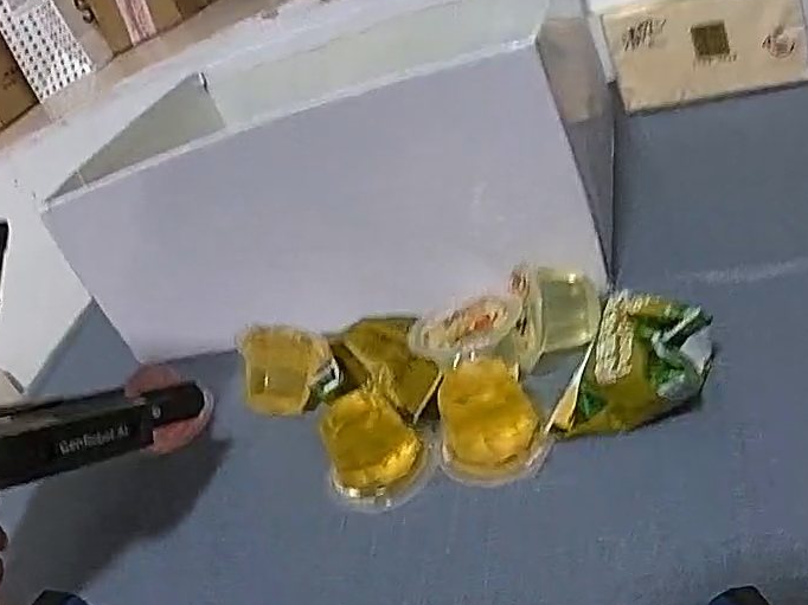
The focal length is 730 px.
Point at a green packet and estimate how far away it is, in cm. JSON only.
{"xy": [652, 352], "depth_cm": 24.0}
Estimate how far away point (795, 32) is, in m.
0.369
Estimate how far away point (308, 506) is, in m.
0.288
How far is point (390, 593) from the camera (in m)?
0.242
